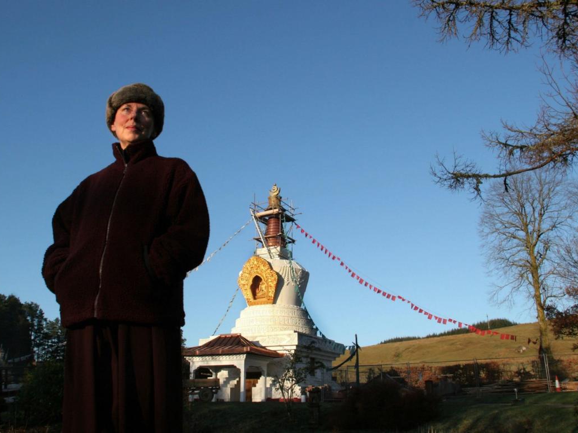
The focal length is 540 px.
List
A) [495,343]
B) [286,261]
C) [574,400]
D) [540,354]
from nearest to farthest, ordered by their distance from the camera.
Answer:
1. [574,400]
2. [540,354]
3. [286,261]
4. [495,343]

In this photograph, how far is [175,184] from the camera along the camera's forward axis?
3.43 meters

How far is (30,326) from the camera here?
183ft

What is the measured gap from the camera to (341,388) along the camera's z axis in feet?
85.2

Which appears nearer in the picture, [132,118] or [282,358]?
[132,118]

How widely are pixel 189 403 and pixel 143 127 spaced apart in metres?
13.9

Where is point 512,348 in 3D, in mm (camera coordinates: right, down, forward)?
(20714, 12225, 50821)

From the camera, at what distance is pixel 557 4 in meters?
6.04

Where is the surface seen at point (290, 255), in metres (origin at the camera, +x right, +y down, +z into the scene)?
(0.05, 2.23, 30.79)

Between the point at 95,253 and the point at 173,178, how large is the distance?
2.19ft

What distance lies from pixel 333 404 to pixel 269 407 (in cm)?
221

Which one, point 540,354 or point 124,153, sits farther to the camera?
point 540,354

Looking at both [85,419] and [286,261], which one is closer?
[85,419]

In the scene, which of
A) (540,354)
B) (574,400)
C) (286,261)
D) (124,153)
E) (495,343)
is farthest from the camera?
(495,343)

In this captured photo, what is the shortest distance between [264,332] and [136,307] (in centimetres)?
2342

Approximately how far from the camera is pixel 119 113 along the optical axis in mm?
3773

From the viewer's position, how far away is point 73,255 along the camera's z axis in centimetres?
328

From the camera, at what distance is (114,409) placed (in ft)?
9.84

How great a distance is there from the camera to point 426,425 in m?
14.1

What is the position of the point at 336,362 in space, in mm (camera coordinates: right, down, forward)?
(5034, 15599, 58003)

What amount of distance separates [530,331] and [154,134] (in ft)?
203

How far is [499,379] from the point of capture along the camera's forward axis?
28266 mm

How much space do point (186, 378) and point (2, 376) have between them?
7.84 meters
